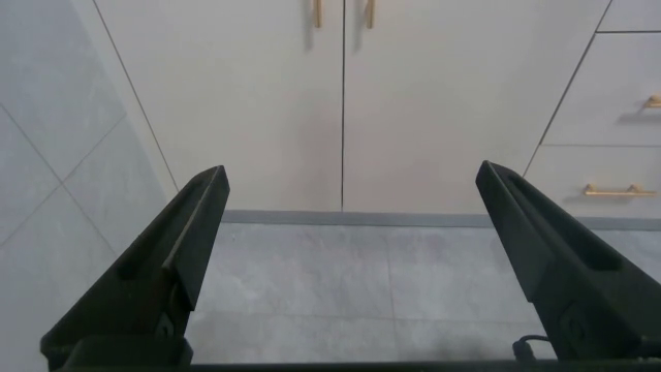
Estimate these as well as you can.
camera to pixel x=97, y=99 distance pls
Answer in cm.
Approximately 60 cm.
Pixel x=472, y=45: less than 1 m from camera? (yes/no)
Yes.
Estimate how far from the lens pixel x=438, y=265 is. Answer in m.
That's 0.92 m.
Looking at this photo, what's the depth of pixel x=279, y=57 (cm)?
It's 60 cm away.
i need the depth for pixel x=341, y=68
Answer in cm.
It's about 62 cm away.
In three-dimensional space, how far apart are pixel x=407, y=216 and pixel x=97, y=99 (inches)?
31 in
